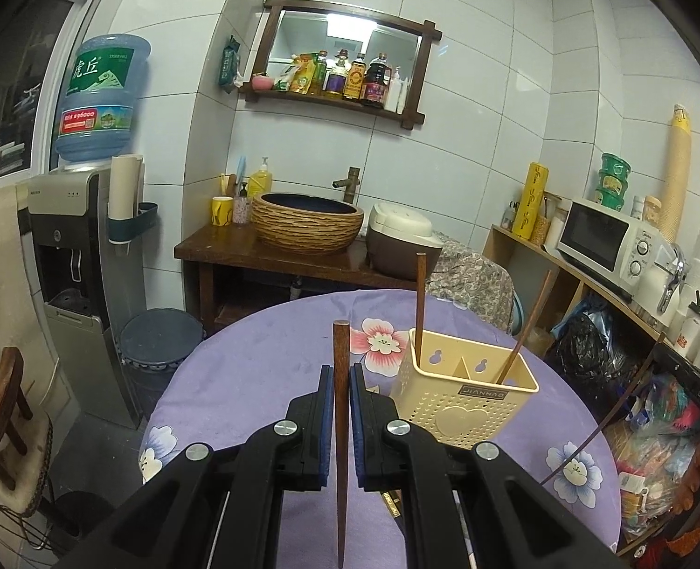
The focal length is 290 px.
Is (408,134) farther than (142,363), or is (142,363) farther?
(408,134)

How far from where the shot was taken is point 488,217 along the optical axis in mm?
1302

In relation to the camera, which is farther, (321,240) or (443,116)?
(443,116)

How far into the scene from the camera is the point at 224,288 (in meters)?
0.992

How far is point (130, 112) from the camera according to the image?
0.536 metres

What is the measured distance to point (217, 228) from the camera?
978 mm

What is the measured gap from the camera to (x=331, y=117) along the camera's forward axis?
1.057m

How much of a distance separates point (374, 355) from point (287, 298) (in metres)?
0.741

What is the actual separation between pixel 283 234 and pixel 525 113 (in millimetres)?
1346

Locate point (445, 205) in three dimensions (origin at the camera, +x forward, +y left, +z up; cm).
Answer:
(126.3, -45.0, 37.5)

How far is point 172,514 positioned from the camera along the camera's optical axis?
36 mm

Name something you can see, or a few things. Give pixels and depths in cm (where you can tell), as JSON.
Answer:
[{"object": "purple floral cloth", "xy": [248, 374], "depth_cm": 37.6}, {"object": "central divider", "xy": [462, 369], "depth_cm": 29.0}, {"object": "dark brown tapered wooden chopstick", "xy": [341, 435]}]

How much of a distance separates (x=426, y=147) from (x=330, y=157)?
424 millimetres

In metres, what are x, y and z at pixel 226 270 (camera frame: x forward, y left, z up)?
(0.967, 0.445, 0.053)

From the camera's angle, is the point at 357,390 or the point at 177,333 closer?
the point at 357,390

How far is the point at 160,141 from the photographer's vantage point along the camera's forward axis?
0.663m

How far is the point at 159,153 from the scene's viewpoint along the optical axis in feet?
2.230

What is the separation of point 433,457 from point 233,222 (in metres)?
1.140
